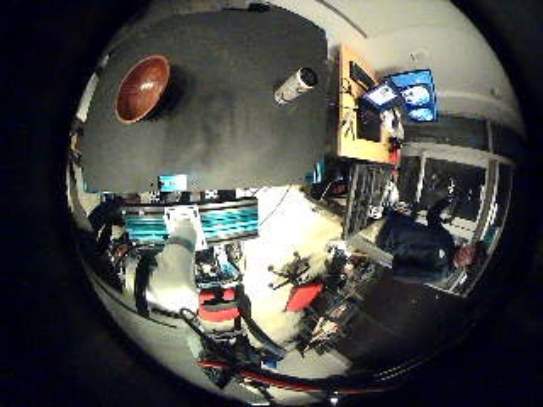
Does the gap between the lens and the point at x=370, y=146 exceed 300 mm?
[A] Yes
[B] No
A
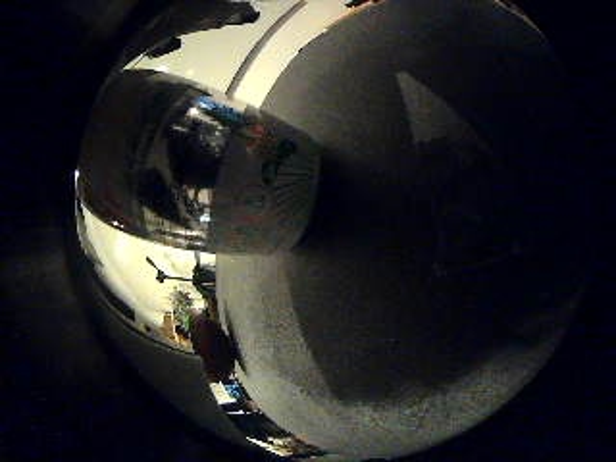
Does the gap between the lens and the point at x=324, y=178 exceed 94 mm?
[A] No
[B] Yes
A
